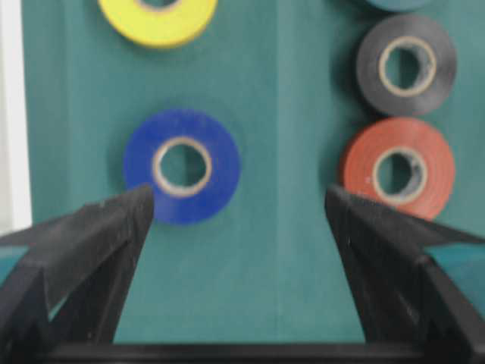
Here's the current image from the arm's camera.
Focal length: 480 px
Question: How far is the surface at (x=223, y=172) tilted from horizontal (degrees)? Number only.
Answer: 4

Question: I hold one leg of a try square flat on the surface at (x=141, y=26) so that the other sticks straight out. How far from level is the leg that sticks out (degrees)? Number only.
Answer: 89

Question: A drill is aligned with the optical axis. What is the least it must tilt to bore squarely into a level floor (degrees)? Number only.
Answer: 7

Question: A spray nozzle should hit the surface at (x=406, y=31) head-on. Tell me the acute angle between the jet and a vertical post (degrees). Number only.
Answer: 4

